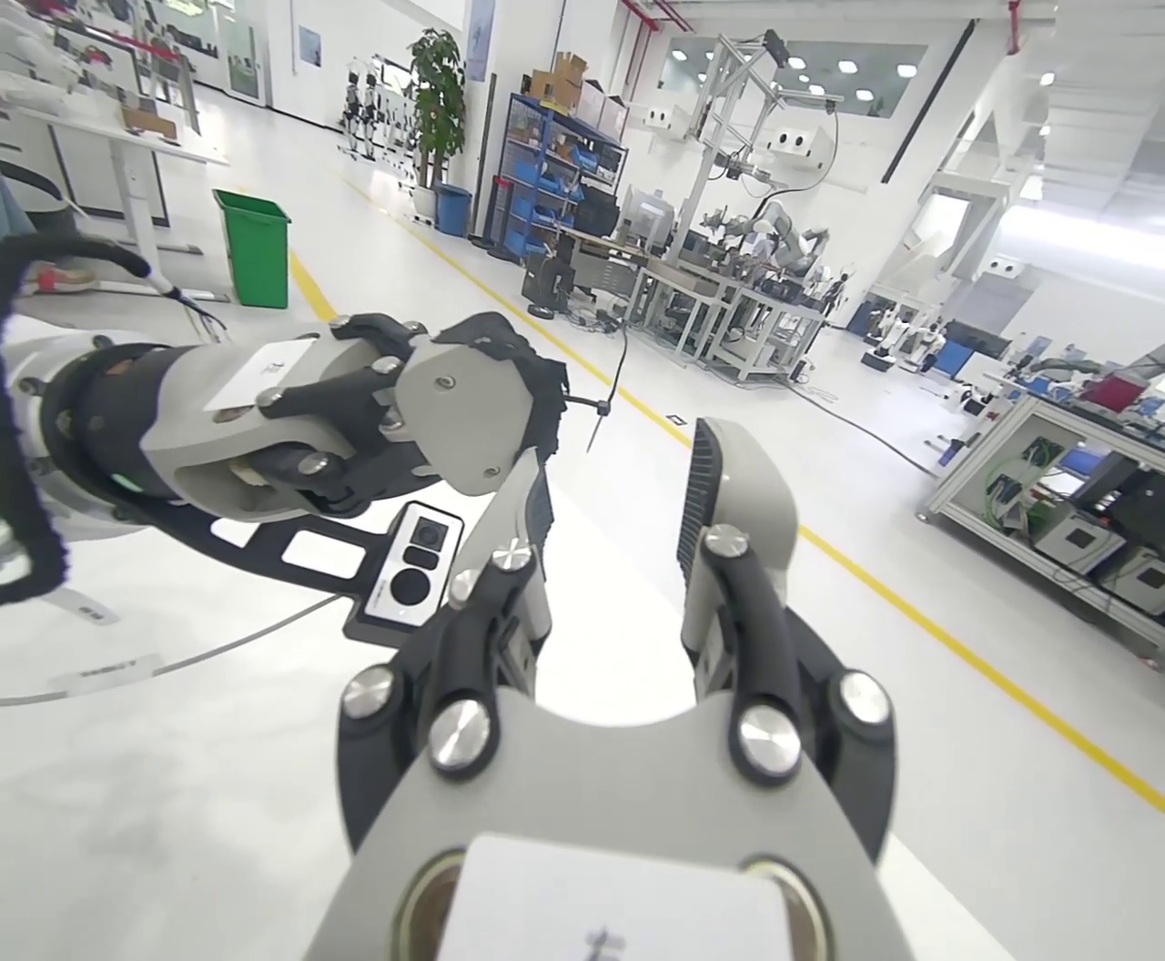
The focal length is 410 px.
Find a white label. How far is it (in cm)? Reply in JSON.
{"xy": [528, 899], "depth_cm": 4.2}
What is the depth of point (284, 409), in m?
0.119
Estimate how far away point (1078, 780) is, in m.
1.302
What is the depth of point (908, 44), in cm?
469.8
